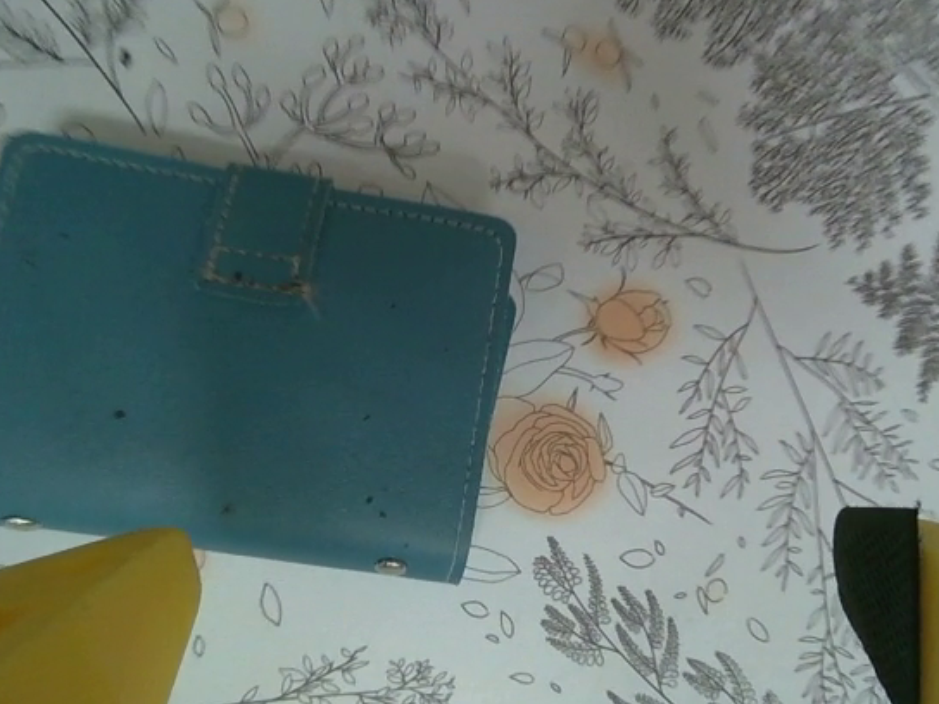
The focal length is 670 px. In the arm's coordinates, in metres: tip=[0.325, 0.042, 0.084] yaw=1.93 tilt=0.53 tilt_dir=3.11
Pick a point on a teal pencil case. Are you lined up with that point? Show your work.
Teal pencil case: pixel (235, 378)
Where the gripper would land: (476, 479)
Offset right in the image ≈ -0.048 m
Offset up in the image ≈ 0.022 m
Image right, in the arm's axes = (cos(yaw), sin(yaw)) = (cos(1.93), sin(1.93)) = (-0.352, 0.936)
Image up, in the arm's axes = (-sin(yaw), cos(yaw)) = (-0.936, -0.352)
Move = offset right × image right + offset up × image up = -0.048 × (-0.352, 0.936) + 0.022 × (-0.936, -0.352) = (-0.004, -0.053) m
Goal = tip + move = (0.325, 0.042) + (-0.004, -0.053) = (0.321, -0.011) m
Distance to move = √((-0.004)² + (-0.053)²) = 0.053 m
Lined up (within 0.02 m)? 0.053 ≥ 0.02, so no
